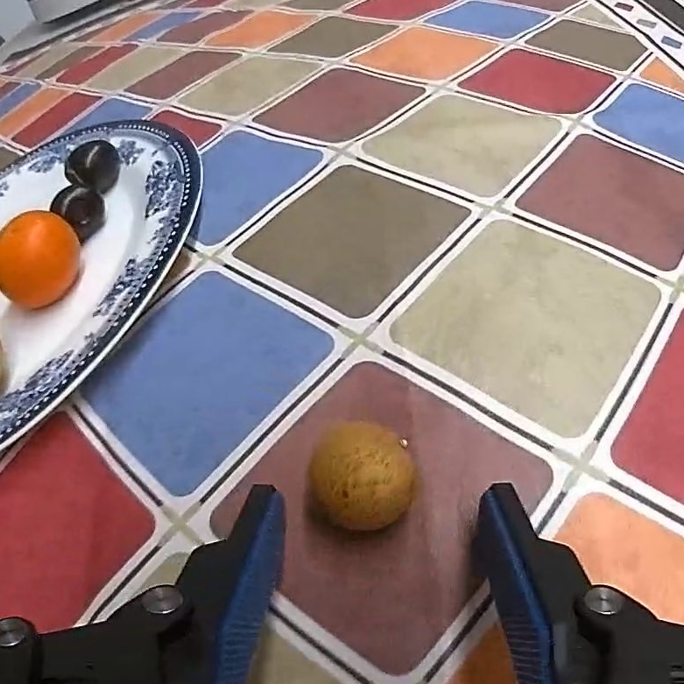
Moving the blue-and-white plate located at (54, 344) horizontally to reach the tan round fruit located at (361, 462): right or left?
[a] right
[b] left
a
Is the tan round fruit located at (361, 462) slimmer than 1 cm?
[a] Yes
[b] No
b
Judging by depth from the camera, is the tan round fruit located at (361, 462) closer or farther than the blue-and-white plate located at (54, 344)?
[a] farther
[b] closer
b
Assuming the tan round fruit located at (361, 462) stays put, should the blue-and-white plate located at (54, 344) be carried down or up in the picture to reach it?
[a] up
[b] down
b
